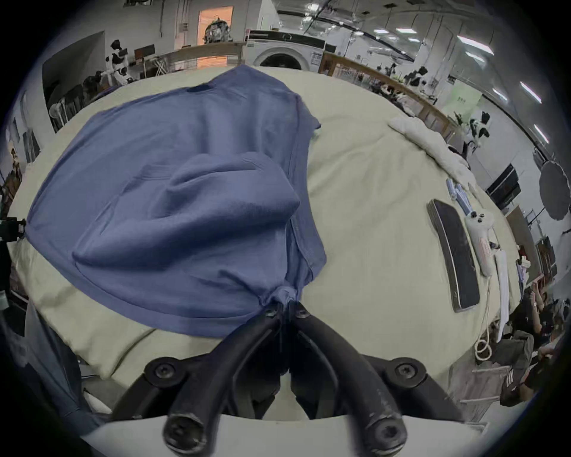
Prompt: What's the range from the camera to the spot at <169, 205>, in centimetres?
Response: 12.8 cm.

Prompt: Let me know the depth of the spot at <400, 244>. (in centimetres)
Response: 14.8 cm.

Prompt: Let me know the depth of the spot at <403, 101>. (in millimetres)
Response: 2511 mm.

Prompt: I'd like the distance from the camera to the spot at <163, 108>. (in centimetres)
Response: 23.3 cm.

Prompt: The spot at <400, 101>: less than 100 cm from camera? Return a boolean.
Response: False

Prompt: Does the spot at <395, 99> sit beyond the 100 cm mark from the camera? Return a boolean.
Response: True

